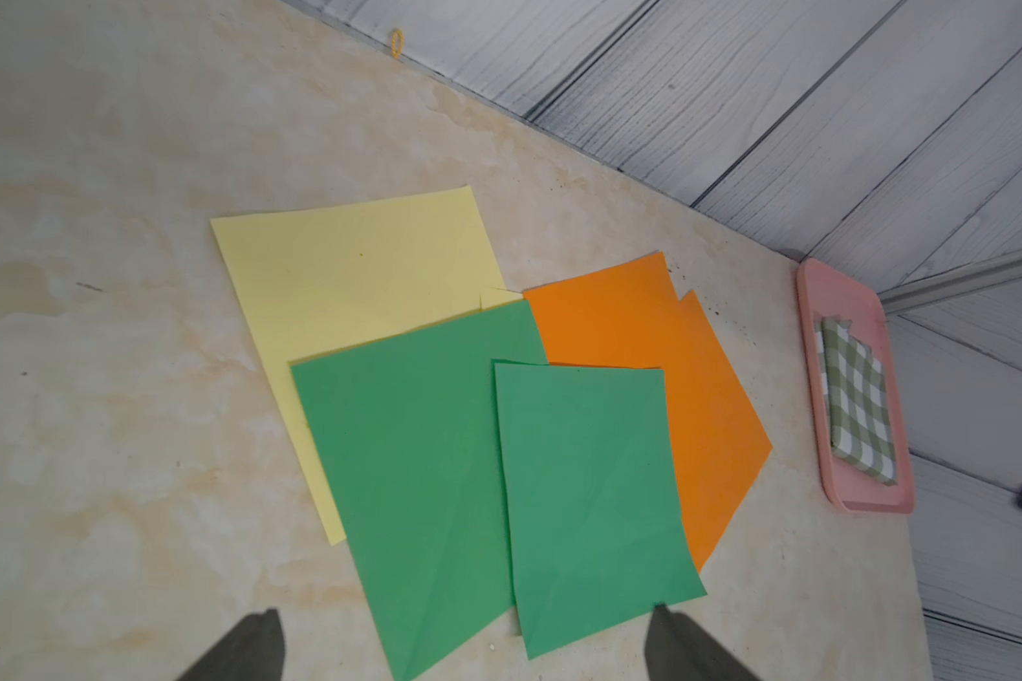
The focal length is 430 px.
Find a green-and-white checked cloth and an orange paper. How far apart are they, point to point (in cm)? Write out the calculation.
Green-and-white checked cloth: pixel (854, 379), depth ≈ 55.2 cm
Orange paper: pixel (612, 317), depth ≈ 39.4 cm
Gap in the image plane ≈ 36.8 cm
Depth gap = 55.2 − 39.4 = 15.8 cm
Distance = √(gap in the image plane² + depth gap²) = √(36.8² + 15.8²) = 40.0 cm
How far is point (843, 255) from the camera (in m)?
0.595
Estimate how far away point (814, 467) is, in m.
0.504
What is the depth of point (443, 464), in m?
0.291
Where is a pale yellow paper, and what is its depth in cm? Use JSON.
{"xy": [341, 274], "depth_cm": 28.2}
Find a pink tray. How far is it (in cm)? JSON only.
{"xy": [832, 296], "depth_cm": 57.6}
